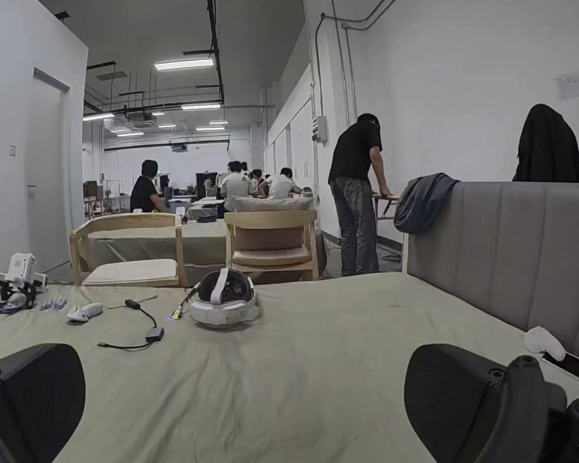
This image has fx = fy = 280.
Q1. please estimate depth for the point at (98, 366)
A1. The depth is 1.5 feet.

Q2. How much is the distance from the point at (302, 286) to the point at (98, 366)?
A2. That's roughly 2.4 feet.

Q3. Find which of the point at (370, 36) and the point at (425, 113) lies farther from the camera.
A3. The point at (370, 36).

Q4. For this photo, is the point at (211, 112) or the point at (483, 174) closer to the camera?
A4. I'd say the point at (483, 174).

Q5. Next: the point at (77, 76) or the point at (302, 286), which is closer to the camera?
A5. The nearer one is the point at (302, 286).

